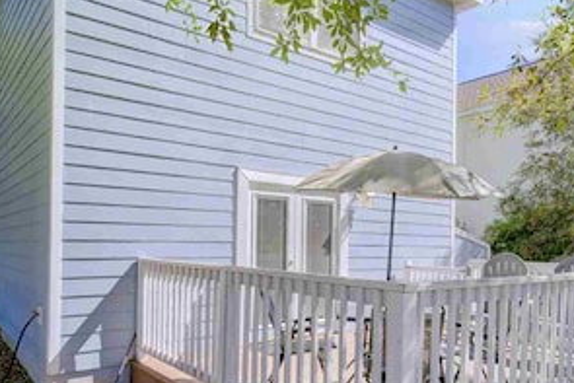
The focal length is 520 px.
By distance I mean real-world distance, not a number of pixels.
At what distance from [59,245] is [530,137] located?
11.3 meters

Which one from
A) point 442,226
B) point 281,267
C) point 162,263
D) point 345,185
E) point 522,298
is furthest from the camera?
point 442,226

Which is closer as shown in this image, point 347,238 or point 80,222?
point 80,222

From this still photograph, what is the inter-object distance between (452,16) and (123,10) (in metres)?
5.35

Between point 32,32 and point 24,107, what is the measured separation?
0.87m

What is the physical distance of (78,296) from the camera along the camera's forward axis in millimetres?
4986

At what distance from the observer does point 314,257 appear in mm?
6630

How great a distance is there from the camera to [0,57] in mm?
8400

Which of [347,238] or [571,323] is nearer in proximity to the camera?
[571,323]

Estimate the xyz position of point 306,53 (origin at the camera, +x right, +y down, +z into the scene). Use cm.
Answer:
(28, -171, 679)

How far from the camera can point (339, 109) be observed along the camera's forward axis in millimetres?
7074

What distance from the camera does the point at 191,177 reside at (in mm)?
5729

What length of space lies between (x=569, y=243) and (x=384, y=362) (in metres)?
10.0

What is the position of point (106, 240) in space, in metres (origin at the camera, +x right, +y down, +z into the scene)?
(-1.75, 0.51, 5.18)

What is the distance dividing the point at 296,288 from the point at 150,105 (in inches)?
122

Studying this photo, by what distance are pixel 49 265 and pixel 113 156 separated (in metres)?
1.19

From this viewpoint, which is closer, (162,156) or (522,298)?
(522,298)

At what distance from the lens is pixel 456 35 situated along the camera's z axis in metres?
8.54

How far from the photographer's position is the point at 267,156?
6311 mm

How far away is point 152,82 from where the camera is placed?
18.3 ft

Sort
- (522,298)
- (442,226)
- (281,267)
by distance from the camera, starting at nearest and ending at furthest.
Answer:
(522,298)
(281,267)
(442,226)

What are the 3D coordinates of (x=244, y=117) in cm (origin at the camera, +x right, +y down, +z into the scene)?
(-47, -82, 619)

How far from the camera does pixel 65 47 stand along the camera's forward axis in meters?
5.09
